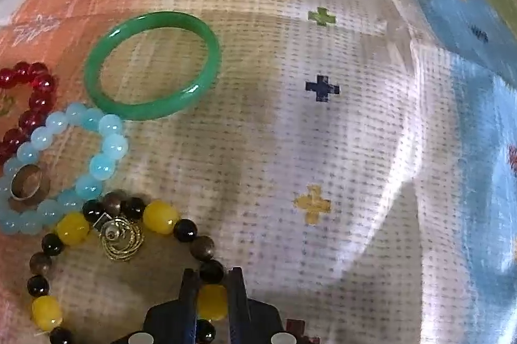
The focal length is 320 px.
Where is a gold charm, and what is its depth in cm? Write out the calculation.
Pixel: (121, 236)
Endpoints: (108, 256), (130, 221)
Span in pixels = √((130 − 108)² + (256 − 221)²) = 41 px
Physical span ≈ 1.7 cm
Distance = focal length × physical span / span in pixels = 320 × 1.7 / 41 = 13.3 cm
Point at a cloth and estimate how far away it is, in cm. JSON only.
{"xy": [407, 151], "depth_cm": 12.9}
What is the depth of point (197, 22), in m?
0.155
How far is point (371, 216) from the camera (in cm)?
12.1
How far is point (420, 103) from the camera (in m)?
0.136
